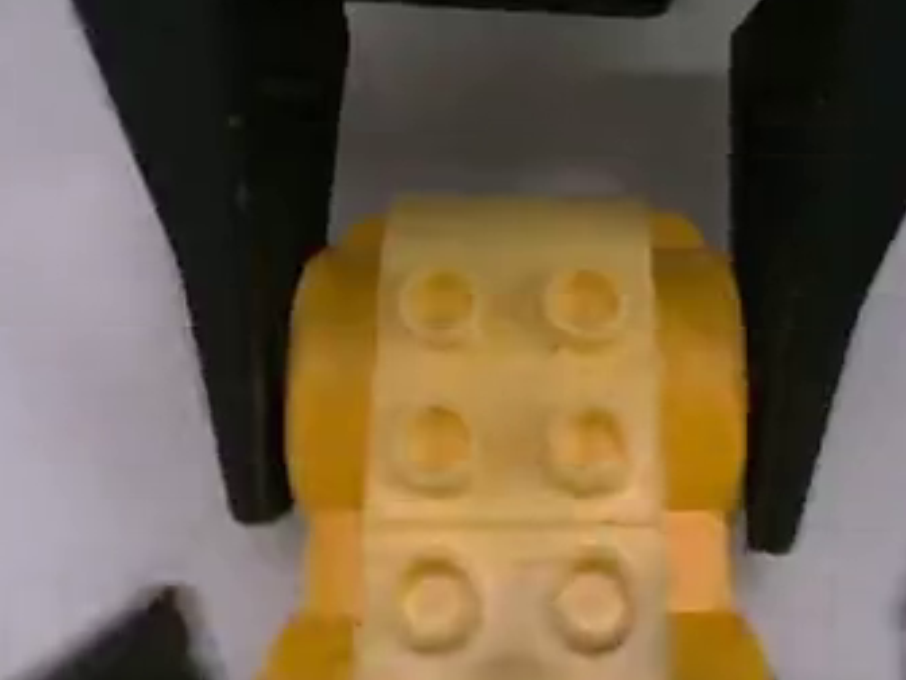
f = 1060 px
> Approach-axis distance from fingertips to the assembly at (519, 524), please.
0.013 metres.
